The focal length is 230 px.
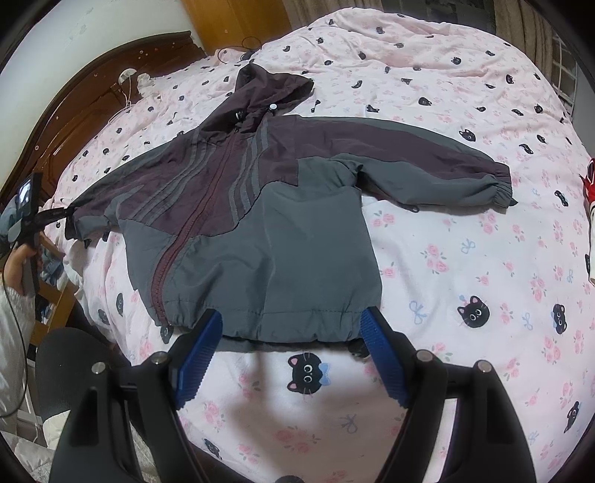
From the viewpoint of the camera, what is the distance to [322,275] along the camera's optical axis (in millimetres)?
161

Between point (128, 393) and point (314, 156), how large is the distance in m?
0.27

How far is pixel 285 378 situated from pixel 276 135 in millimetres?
303

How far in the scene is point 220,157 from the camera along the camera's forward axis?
325mm

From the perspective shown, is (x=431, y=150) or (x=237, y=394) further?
(x=431, y=150)

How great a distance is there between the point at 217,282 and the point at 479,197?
0.27 meters

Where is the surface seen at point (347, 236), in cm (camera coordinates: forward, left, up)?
(17.6, -4.5, 1.0)

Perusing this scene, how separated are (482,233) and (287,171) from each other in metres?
0.23

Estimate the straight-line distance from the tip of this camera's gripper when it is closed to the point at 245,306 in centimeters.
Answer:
4.6

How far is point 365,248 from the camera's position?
0.553ft

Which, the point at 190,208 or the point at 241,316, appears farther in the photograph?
the point at 190,208

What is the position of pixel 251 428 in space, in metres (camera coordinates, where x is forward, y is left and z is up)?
(0.131, 0.030, -0.136)

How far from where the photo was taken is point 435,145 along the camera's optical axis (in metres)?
0.23

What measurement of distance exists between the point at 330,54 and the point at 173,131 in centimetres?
55.9

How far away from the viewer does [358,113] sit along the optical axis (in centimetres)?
32.9

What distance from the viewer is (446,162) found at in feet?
0.71

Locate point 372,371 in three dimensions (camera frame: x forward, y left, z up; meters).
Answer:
(0.141, -0.059, -0.089)

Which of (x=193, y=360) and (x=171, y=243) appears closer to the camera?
(x=193, y=360)

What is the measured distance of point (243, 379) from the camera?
0.15 meters

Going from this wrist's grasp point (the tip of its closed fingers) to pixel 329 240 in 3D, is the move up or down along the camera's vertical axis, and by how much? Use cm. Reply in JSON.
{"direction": "up", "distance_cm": 4.3}

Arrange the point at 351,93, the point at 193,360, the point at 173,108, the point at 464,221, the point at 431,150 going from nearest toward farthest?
the point at 193,360, the point at 464,221, the point at 431,150, the point at 351,93, the point at 173,108

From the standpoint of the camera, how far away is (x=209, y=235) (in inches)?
8.78

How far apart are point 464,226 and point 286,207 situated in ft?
0.59

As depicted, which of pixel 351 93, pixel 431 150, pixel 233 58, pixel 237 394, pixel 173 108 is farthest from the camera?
pixel 233 58

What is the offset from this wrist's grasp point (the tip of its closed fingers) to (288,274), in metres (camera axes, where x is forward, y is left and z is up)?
(0.036, 0.003, 0.018)

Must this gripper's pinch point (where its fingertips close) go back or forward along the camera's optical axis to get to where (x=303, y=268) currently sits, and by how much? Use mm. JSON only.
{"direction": "forward", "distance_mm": 37}

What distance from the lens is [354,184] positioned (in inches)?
8.81
